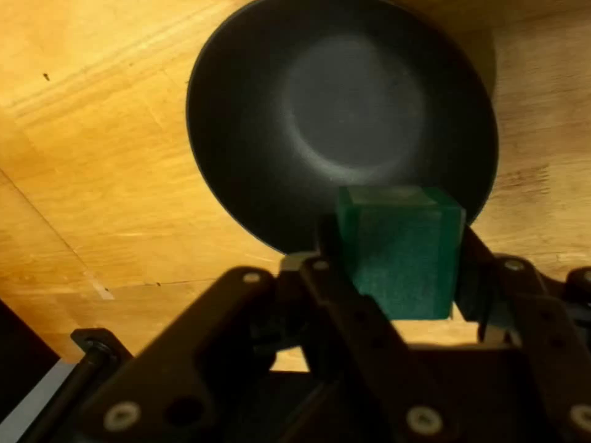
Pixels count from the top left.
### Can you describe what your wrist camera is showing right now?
My dark gripper is holding a green block near the edge of a round black bowl. The bowl sits on a light wooden surface with warm light falling across it.

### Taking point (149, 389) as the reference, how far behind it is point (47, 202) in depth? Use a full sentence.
The depth offset of point (47, 202) relative to point (149, 389) is 402mm.

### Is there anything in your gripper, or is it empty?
Holding something

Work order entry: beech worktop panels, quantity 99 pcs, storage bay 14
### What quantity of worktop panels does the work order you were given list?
99 pcs

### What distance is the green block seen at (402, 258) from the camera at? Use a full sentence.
From the viewpoint of this photo, the green block seen at (402, 258) is 141mm away.

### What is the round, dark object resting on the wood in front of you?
It is a black bowl.

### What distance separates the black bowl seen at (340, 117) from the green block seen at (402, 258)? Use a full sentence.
The distance of the black bowl seen at (340, 117) from the green block seen at (402, 258) is about 169mm.

